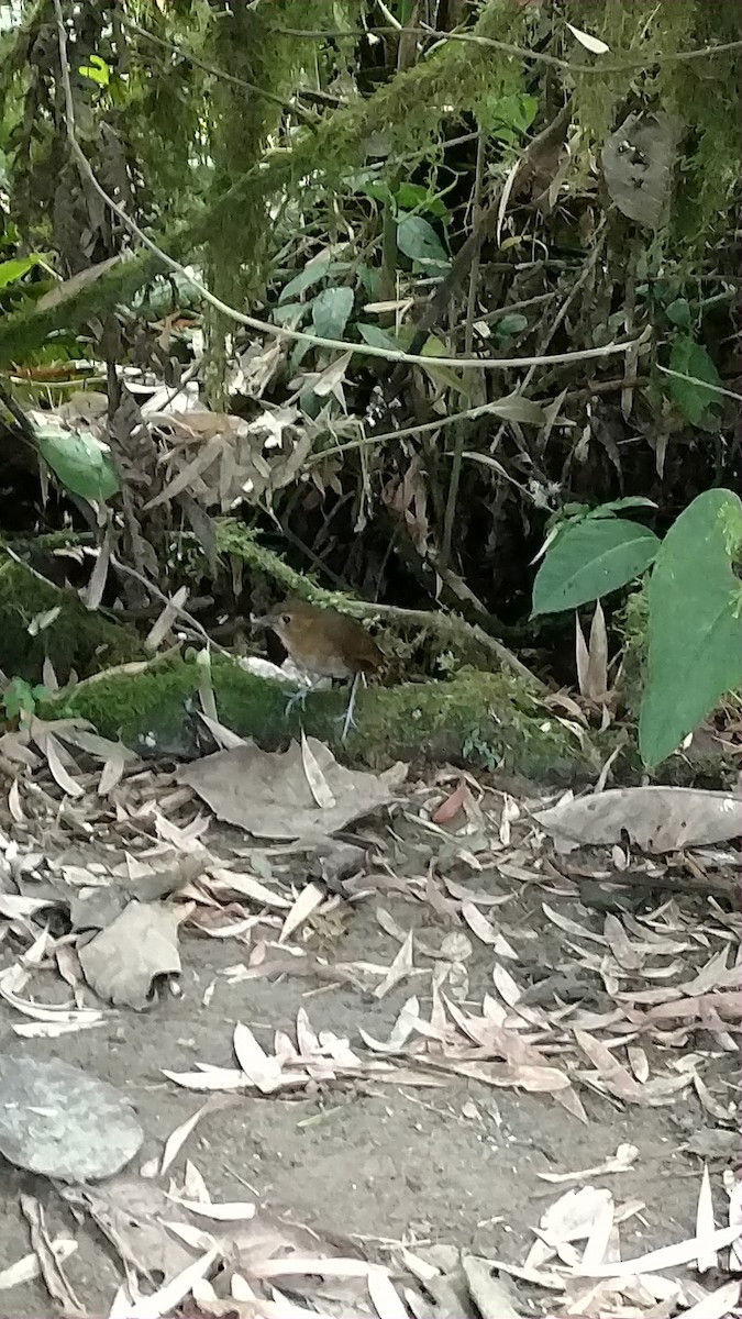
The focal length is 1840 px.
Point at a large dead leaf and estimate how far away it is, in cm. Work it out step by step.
Location: (287, 790)
Edges: (178, 777), (392, 796)
Size in the image = √((392 − 178)² + (796 − 777)²) = 215 px
True size ≈ 23.2 cm
Distance = focal length × true size / size in the image = 1840 × 23.2 / 215 = 198.5 cm
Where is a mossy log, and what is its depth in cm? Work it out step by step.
Location: (376, 734)
Edges: (44, 704), (595, 751)
Size in the image = √((595 − 44)² + (751 − 704)²) = 553 px
True size ≈ 62.6 cm
Distance = focal length × true size / size in the image = 1840 × 62.6 / 553 = 208.3 cm
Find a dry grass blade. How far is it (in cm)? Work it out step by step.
Location: (47, 1255)
Edges: (24, 1195), (69, 1311)
Size in the image = √((69 − 24)² + (1311 − 1195)²) = 124 px
True size ≈ 9.9 cm
Distance = focal length × true size / size in the image = 1840 × 9.9 / 124 = 146.9 cm
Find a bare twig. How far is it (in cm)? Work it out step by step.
Location: (467, 343)
Edges: (444, 565), (484, 133)
Size in the image = √((484 − 444)² + (565 − 133)²) = 434 px
True size ≈ 54.1 cm
Distance = focal length × true size / size in the image = 1840 × 54.1 / 434 = 229.4 cm
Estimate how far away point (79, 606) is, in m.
2.203
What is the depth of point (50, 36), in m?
1.931
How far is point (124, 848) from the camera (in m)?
1.907
